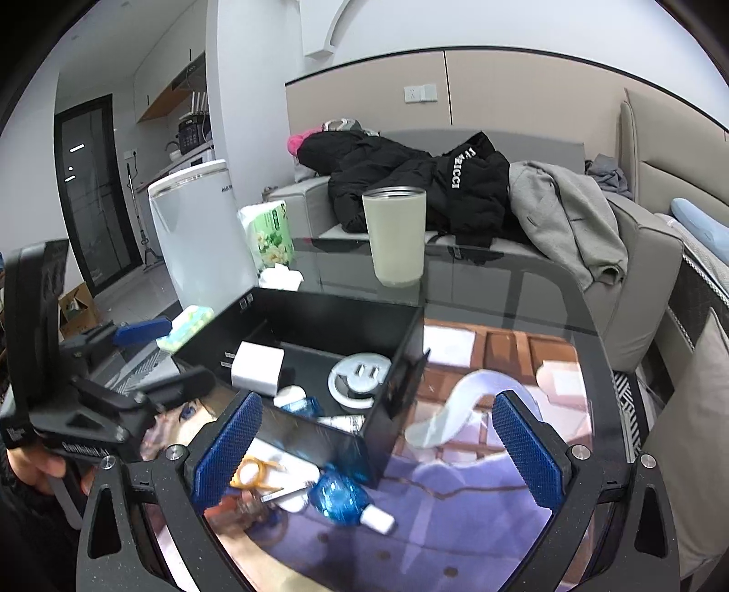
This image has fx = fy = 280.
(1) Which of the spot at (325, 96) and the spot at (206, 289) is at the greater distance from the camera?
Solution: spot at (325, 96)
(2) Which of the spot at (441, 276) and the spot at (440, 164) is at the greater distance from the camera?
Solution: spot at (440, 164)
(3) Which of the spot at (295, 418) and the spot at (485, 186) is at the greater distance from the camera?
Solution: spot at (485, 186)
